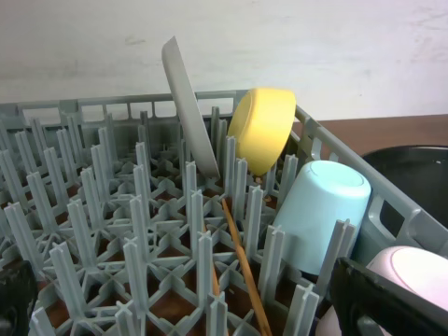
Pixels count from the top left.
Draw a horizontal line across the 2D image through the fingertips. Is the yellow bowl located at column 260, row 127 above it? Yes.
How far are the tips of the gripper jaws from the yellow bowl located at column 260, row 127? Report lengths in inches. Estimated at 11.2 in.
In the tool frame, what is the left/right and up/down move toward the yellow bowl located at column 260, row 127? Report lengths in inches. Go 3.4 in right and 1.6 in down.
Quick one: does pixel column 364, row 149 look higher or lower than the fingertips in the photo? In the photo, pixel column 364, row 149 appears higher than the fingertips.
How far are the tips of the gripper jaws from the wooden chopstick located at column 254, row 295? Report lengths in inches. Estimated at 7.4 in.
